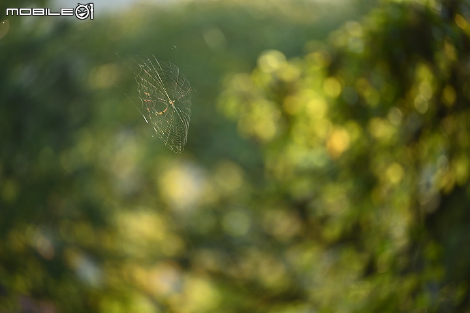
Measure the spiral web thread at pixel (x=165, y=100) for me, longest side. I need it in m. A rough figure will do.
Looks like 0.2 m.
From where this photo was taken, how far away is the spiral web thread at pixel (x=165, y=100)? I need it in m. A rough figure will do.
The spiral web thread at pixel (x=165, y=100) sits about 1.4 m away.
